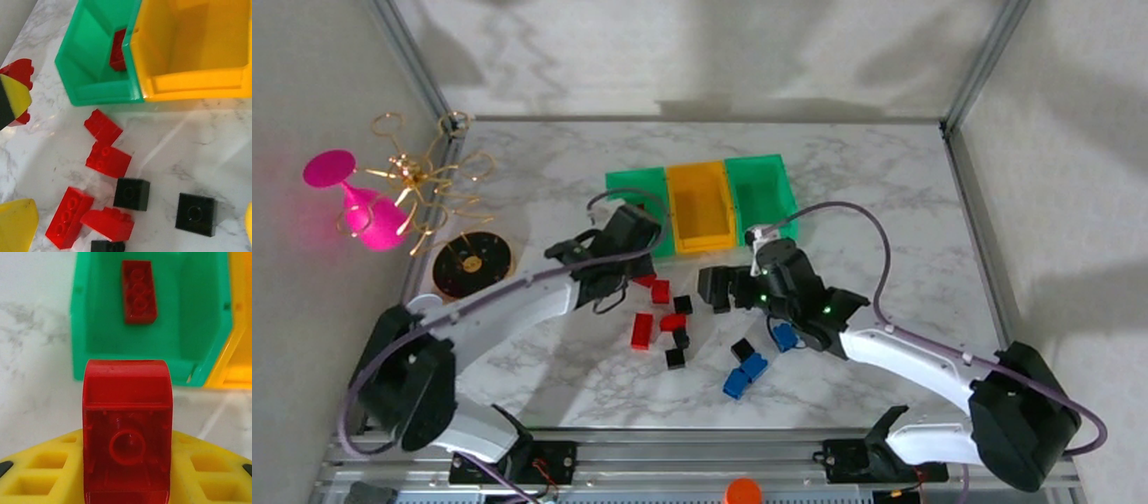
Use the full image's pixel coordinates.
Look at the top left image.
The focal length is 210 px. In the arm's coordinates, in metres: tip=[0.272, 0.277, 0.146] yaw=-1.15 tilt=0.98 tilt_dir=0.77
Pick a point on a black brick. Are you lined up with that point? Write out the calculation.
Black brick: pixel (131, 193)
Where the gripper would land if lowered straight down: (201, 223)
Error right in the picture: about -0.069 m
Error up in the picture: about 0.031 m
Picture right, in the arm's axes = (cos(yaw), sin(yaw)) = (cos(-1.15), sin(-1.15)) = (0.408, -0.913)
Picture up, in the arm's axes = (-sin(yaw), cos(yaw)) = (0.913, 0.408)
Move = error right * picture right + error up * picture up = -0.069 * (0.408, -0.913) + 0.031 * (0.913, 0.408) = (0.000, 0.076) m
New position = tip + move = (0.272, 0.277) + (0.000, 0.076) = (0.272, 0.353) m
Distance to move = sqrt(0.000^2 + 0.076^2) = 0.076 m
Lined up (within 0.02 m)? 0.076 >= 0.02, so no
